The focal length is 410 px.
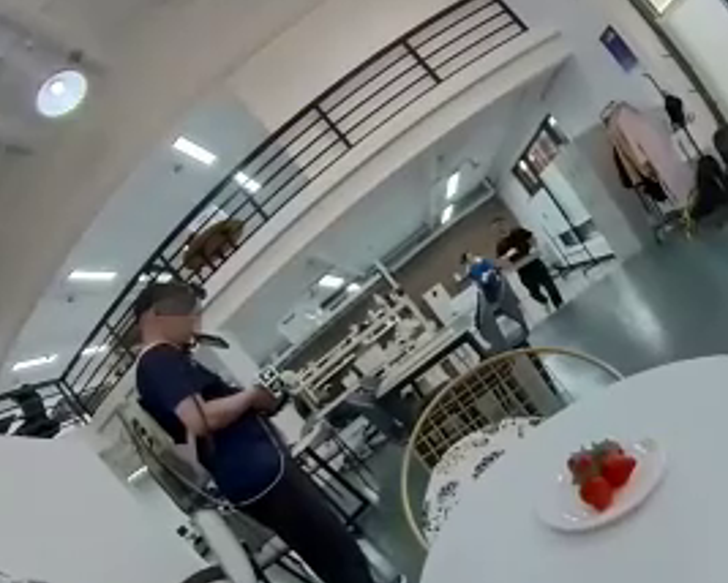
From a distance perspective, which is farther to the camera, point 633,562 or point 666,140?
point 666,140

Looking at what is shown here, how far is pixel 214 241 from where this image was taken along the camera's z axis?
216.93 inches

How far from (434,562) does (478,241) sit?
20.694 ft

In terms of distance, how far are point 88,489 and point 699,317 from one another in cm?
483.5

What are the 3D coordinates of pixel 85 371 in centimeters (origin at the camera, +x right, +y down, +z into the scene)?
(-416.3, 91.9, 567.4)

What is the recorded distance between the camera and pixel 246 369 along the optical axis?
502.0 cm

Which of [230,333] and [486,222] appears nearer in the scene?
[230,333]

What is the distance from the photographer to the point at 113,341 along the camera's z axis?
5577 mm

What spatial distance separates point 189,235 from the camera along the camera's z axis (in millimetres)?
5478

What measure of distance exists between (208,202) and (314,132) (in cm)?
155.0

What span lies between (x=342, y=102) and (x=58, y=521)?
4.95m

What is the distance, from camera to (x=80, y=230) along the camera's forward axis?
5.15 meters

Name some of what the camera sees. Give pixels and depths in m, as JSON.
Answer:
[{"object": "plate", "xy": [571, 516], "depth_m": 0.334}]

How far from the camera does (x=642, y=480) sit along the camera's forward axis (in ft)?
1.01

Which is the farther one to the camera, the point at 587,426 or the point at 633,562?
the point at 587,426

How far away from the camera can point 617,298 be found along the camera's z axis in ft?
11.73

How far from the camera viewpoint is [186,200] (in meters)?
5.54

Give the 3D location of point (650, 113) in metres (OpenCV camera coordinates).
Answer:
(2.506, -1.844, 3.414)
